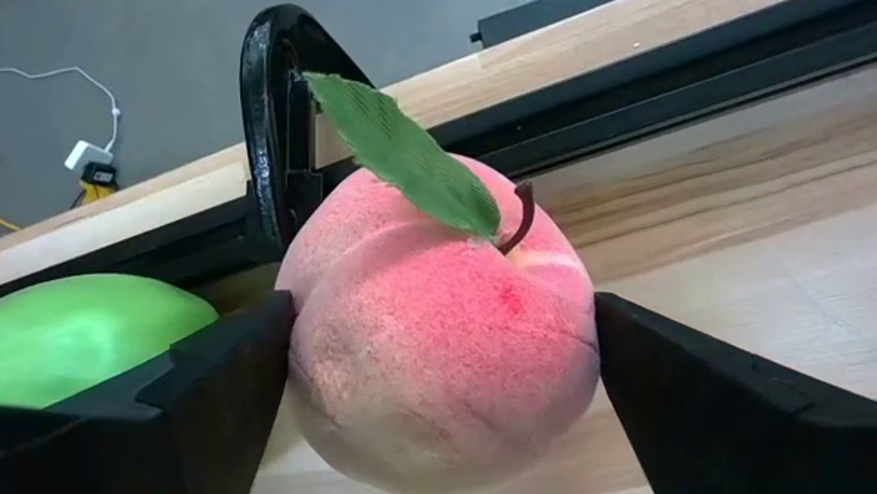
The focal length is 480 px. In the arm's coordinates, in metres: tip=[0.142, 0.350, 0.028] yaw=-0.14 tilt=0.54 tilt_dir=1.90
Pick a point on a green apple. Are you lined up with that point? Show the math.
Green apple: at (61, 338)
Going straight down, the gripper lands at: (452, 315)
Error right in the image ~ -0.084 m
Error up in the image ~ -0.005 m
Image right, in the arm's axes = (cos(yaw), sin(yaw)) = (cos(-0.14), sin(-0.14)) = (0.990, -0.140)
Image up, in the arm's axes = (-sin(yaw), cos(yaw)) = (0.140, 0.990)
Move = error right * image right + error up * image up = -0.084 * (0.990, -0.140) + (-0.005) * (0.140, 0.990) = (-0.084, 0.007) m
Goal = tip + move = (0.142, 0.350) + (-0.084, 0.007) = (0.058, 0.357) m
Length of the move = sqrt((-0.084)**2 + 0.007**2) = 0.084 m
Lined up (within 0.02 m)? 0.084 >= 0.02, so no
